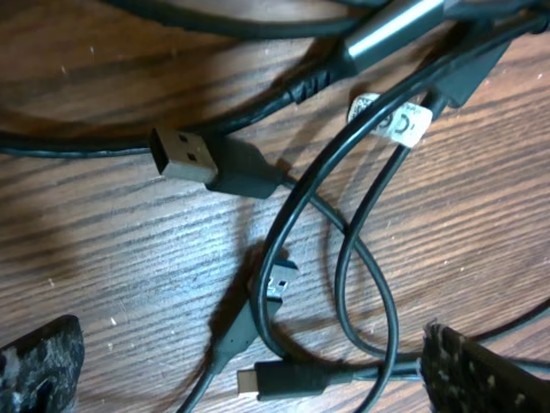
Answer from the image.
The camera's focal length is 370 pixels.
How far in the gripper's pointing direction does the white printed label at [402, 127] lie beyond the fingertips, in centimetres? 2.6 centimetres
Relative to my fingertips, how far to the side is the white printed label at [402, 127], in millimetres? right: 39 millimetres
